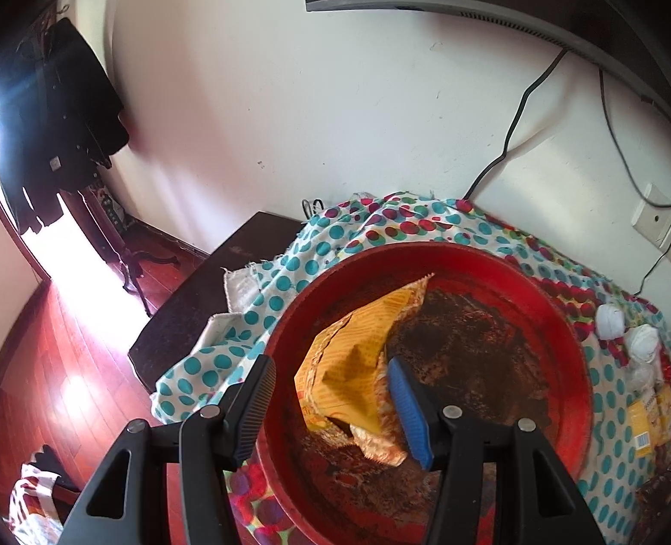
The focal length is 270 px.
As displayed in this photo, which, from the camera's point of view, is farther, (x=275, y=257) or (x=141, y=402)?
(x=141, y=402)

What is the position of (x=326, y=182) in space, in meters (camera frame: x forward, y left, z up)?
(0.515, 0.018, 0.182)

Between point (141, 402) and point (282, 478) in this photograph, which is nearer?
point (282, 478)

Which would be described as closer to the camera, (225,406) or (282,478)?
(225,406)

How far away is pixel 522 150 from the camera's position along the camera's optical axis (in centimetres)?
27.5

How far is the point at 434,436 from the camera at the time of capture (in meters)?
0.063

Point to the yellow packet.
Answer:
(357, 358)

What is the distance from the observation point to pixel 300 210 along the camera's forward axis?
2.008ft

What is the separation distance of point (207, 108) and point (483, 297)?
69.5 centimetres

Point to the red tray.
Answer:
(568, 337)

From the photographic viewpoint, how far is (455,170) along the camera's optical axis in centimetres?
36.2

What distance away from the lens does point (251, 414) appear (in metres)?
0.076

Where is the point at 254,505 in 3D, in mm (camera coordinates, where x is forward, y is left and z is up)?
(145, 66, -190)

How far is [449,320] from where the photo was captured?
25.9cm

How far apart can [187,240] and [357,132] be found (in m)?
1.078

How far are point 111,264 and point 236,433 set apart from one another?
1969mm

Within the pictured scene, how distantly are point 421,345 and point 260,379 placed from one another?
19.1cm

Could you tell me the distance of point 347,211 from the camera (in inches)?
18.19

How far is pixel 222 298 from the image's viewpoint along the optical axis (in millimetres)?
486
